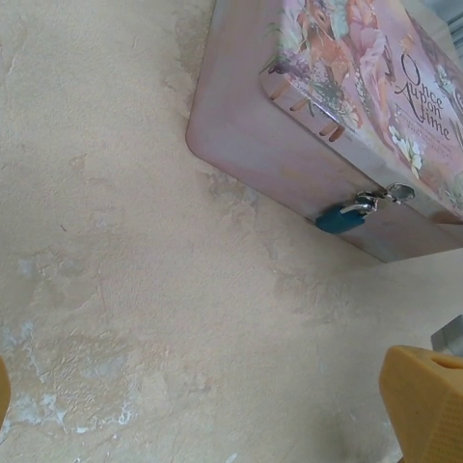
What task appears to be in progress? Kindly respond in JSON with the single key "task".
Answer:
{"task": "apparently manipulating the padlock on the box's clasp, although the exact action is not clear from this single image"}
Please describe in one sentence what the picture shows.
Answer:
The picture shows a pink, illustrated box bearing the words "Once Upon a Time", with a blue padlock at its metal clasp, resting on a worn, pale surface, with orange gripper fingers visible at the edges.
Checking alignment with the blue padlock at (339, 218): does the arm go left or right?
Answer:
right
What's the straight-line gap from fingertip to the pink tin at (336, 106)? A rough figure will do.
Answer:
roughly 17 centimetres
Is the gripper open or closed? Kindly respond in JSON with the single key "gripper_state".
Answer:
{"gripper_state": "open"}
